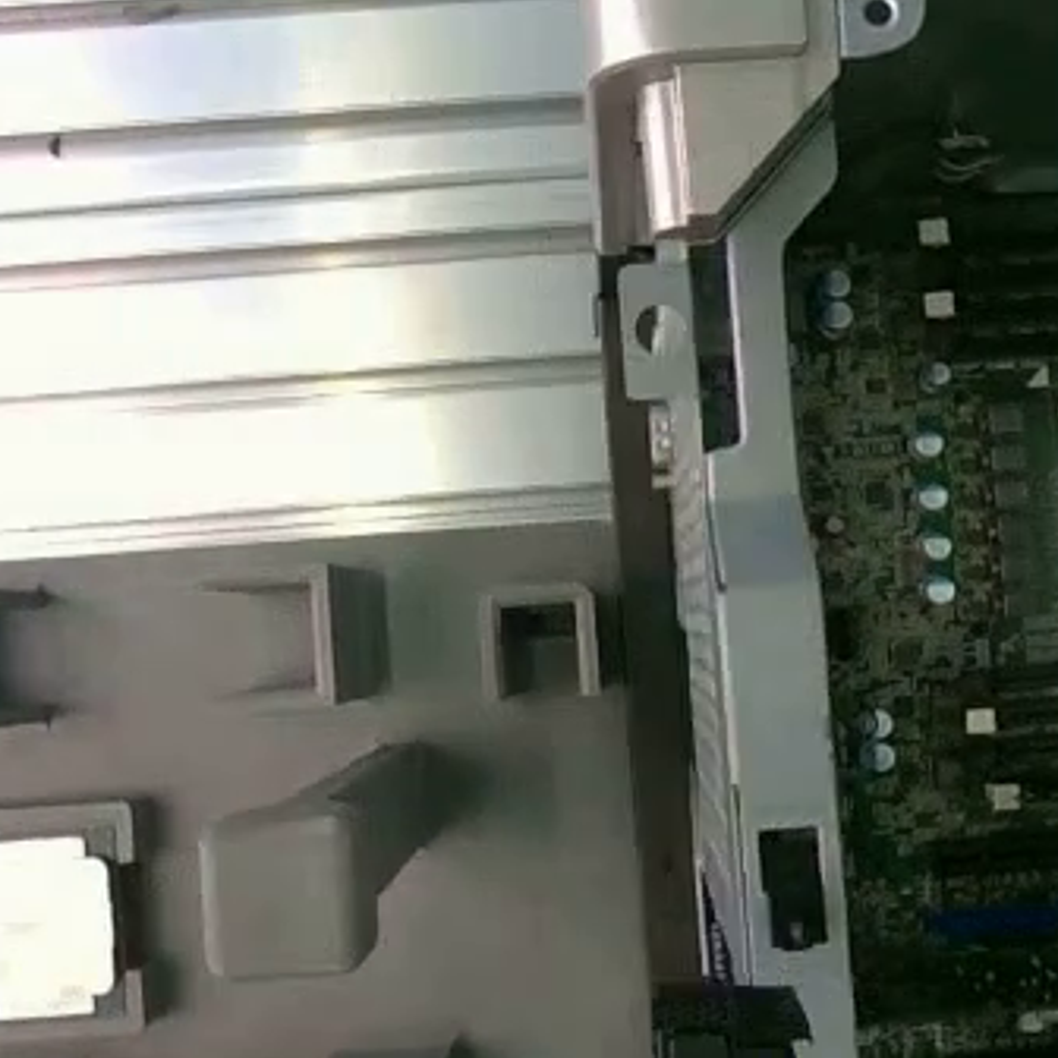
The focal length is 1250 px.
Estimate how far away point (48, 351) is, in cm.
37.0
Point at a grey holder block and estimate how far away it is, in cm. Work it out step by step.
Location: (297, 873)
Opposite edges: (291, 798), (362, 959)
Size in the image = sqrt((362 - 291)^2 + (959 - 798)^2) = 176 px
Physical size ≈ 3.2 cm
Depth = focal length * physical size / size in the image = 1250 * 3.2 / 176 = 22.7 cm
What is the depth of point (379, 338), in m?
0.37
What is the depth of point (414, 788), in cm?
33.7
